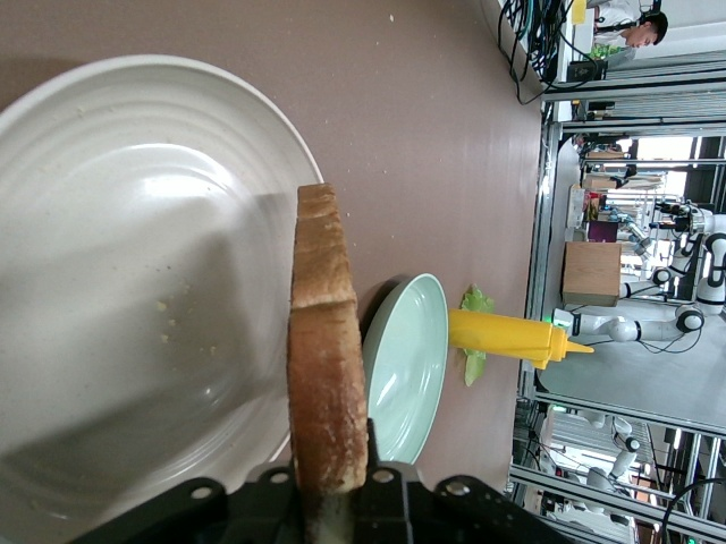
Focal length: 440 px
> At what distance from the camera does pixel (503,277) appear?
Roughly 0.973 m from the viewpoint.
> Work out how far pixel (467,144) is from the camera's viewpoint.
Looks like 0.610 m.
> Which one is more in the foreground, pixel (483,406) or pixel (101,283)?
Pixel (101,283), I think.
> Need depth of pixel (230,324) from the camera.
Somewhere near 0.228 m.
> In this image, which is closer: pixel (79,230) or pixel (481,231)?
I'd say pixel (79,230).
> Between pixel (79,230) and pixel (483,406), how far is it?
Approximately 0.888 m.
